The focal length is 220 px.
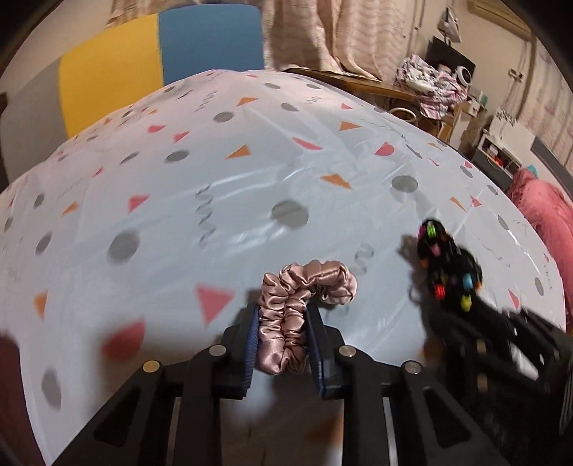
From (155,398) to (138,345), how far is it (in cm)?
7.5

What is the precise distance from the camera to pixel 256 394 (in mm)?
96

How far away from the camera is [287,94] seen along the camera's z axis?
12.18 inches

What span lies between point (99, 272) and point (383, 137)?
1.243 feet

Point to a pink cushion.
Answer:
[544,212]

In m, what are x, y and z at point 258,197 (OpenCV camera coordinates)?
(-0.019, -0.045, 0.183)

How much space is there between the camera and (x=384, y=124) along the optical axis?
320mm

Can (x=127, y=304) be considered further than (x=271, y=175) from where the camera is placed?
No

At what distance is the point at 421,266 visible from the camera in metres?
0.151

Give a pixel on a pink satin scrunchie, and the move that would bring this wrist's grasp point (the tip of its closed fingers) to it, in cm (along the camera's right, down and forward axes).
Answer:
(297, 305), offset (0.8, -0.8, -2.4)

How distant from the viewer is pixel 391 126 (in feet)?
1.053

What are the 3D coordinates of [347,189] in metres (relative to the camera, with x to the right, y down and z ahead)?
(0.064, -0.058, 0.199)

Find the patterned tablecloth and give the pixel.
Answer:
(251, 186)

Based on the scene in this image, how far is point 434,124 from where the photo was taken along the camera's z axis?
123.7 cm

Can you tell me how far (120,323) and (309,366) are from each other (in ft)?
0.388

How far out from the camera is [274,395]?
0.096 metres

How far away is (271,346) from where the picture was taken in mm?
95

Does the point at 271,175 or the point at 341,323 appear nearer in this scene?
the point at 341,323

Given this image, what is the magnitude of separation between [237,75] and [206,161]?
0.288m

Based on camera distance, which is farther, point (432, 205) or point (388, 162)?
point (388, 162)
